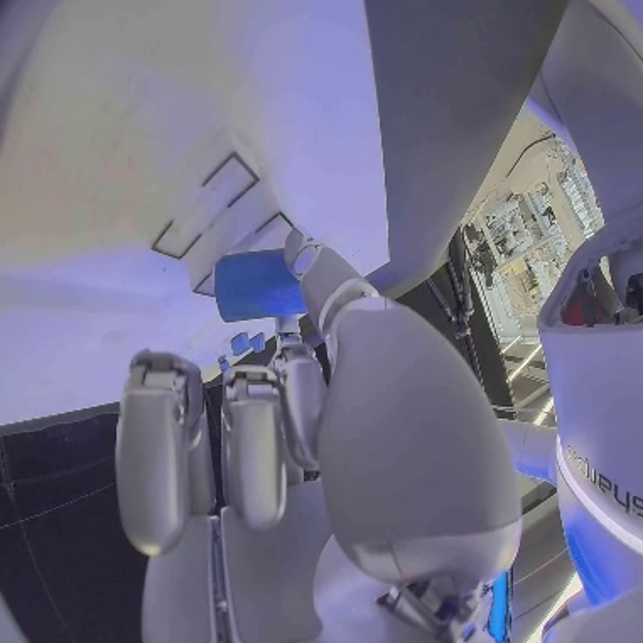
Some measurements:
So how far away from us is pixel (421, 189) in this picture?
The z-distance from the camera to pixel (421, 189) is 0.190 m.
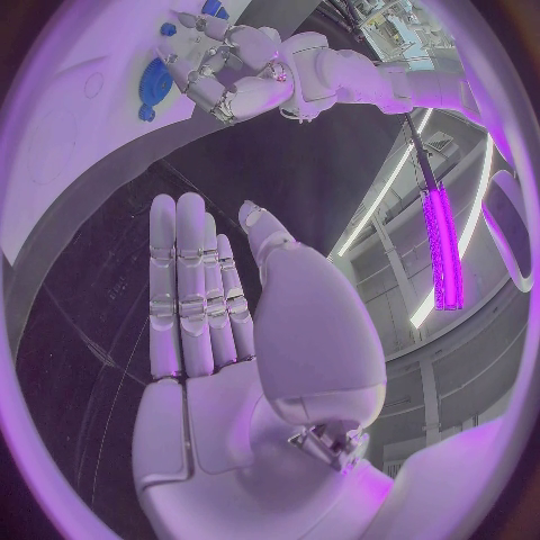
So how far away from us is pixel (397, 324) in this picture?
The z-distance from the camera to pixel (397, 324) is 1.875 m.
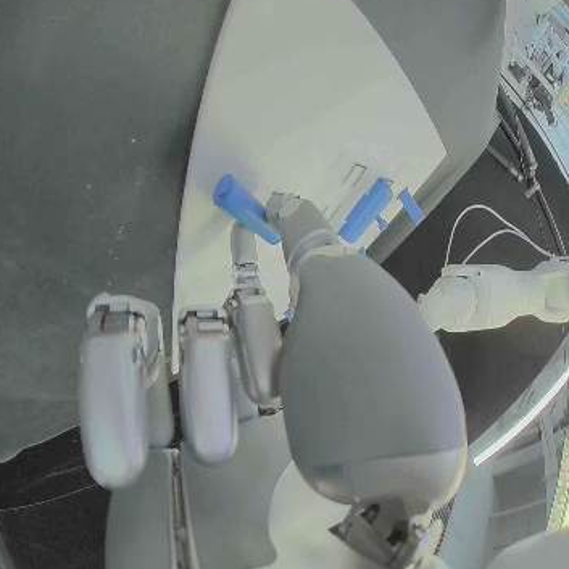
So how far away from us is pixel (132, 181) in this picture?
The z-distance from the camera to pixel (132, 181) is 0.084 m.
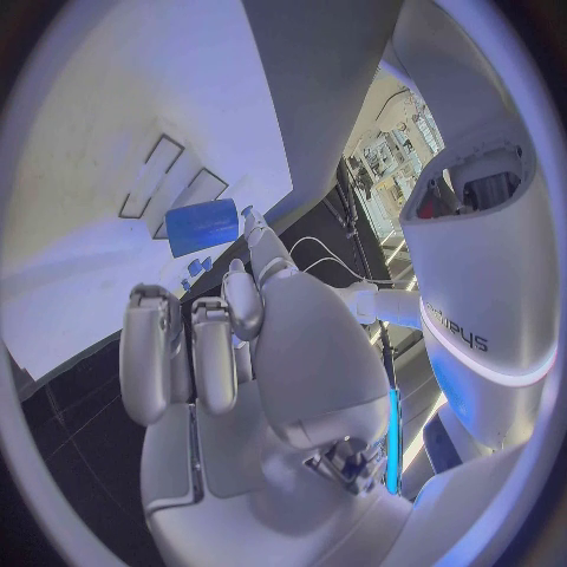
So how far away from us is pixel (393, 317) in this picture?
The z-distance from the camera to pixel (393, 317) is 0.405 m.
